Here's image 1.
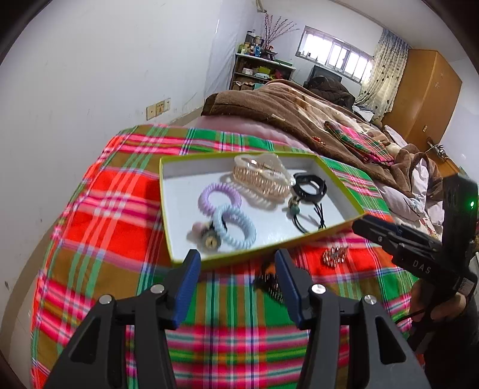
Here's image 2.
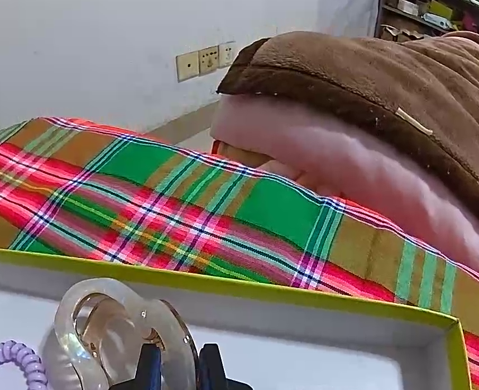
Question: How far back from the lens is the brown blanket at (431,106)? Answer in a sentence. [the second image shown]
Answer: Relative to the camera, the brown blanket at (431,106) sits at a depth of 332 mm.

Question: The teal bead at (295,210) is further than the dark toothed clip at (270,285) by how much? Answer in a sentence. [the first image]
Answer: The teal bead at (295,210) is farther from the camera than the dark toothed clip at (270,285) by 70 mm.

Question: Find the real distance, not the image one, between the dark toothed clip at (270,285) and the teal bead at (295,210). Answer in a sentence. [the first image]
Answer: The dark toothed clip at (270,285) and the teal bead at (295,210) sit about 109 mm from each other.

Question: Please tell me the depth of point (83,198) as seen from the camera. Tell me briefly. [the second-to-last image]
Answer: Point (83,198) sits 186 mm from the camera.

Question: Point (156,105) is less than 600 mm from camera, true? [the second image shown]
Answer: no

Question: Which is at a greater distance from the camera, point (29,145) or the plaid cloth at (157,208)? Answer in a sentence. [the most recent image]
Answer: In terms of distance to the camera, between point (29,145) and the plaid cloth at (157,208) the larger belongs to point (29,145).

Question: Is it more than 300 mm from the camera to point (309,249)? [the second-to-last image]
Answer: no

